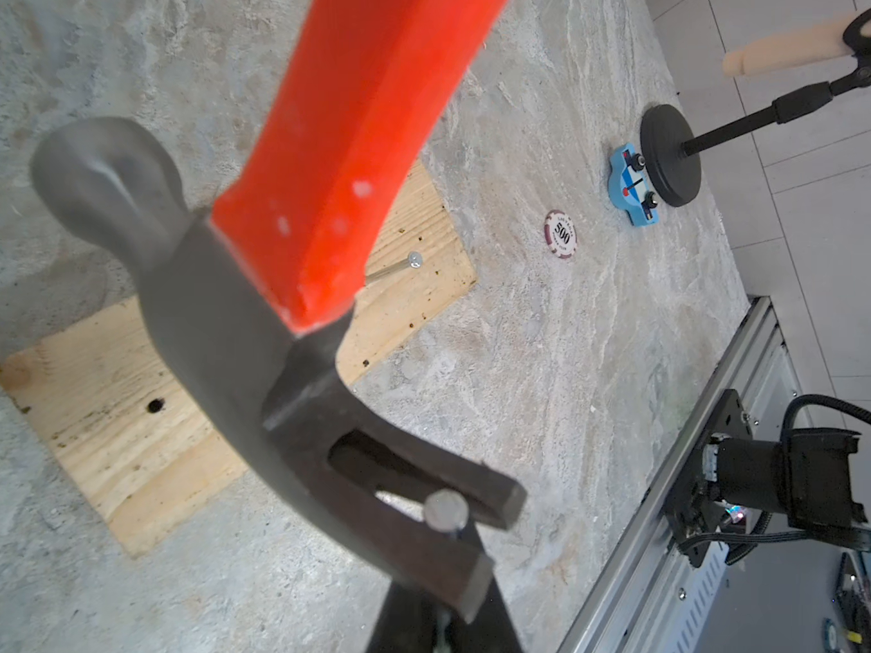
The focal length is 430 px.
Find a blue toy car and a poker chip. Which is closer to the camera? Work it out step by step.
Blue toy car: at (634, 188), depth ~ 42.5 cm
Poker chip: at (560, 233), depth ~ 37.1 cm
Comparison: 37.1 < 42.5
Closer: poker chip
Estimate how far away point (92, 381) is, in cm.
15.0
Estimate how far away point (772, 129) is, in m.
0.557
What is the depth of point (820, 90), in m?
0.393
